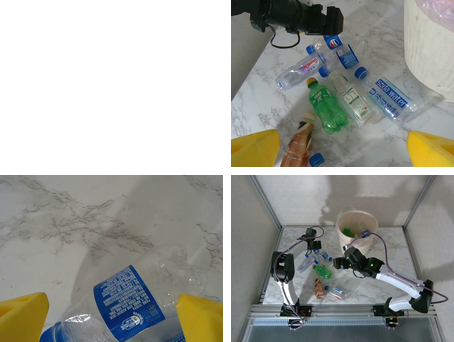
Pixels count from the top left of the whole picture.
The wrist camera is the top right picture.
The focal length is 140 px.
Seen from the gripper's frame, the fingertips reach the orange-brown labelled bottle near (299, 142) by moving 10 cm left, 18 cm down and 16 cm forward.
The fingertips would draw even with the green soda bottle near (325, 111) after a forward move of 19 cm.
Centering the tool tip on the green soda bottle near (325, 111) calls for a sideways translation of 4 cm left.
